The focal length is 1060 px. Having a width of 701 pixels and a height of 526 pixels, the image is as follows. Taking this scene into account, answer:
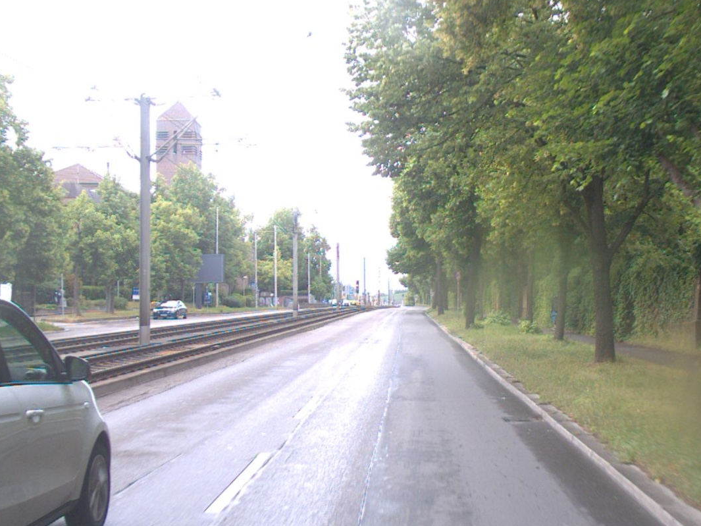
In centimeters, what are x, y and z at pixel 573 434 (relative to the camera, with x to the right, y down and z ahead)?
(246, 180, 1153)

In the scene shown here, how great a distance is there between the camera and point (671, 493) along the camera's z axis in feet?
25.1

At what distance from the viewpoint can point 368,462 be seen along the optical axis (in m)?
9.72

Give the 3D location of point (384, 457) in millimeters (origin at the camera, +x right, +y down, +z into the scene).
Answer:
(322, 1753, 10010)

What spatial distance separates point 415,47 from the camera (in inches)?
768

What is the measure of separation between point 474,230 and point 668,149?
27.4 meters

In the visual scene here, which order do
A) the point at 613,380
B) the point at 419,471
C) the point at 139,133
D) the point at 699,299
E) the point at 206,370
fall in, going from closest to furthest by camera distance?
the point at 419,471 → the point at 613,380 → the point at 206,370 → the point at 699,299 → the point at 139,133

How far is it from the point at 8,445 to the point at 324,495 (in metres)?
3.26

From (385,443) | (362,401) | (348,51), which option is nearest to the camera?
(385,443)

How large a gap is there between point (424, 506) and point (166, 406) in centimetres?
778

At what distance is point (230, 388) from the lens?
56.4 ft

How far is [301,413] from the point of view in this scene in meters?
13.7

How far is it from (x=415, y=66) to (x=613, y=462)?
38.0 feet

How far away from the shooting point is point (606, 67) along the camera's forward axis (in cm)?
1454

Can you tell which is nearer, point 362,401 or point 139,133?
point 362,401

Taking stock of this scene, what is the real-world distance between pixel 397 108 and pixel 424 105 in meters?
0.63

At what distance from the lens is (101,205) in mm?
81303

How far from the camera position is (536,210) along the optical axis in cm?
2675

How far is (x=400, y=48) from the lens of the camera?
65.4 feet

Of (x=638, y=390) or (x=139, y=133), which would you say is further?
(x=139, y=133)

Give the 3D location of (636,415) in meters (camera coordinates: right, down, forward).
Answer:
(3.16, 1.60, 11.50)

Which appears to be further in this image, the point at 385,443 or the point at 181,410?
the point at 181,410

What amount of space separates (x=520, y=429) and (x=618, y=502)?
4436mm
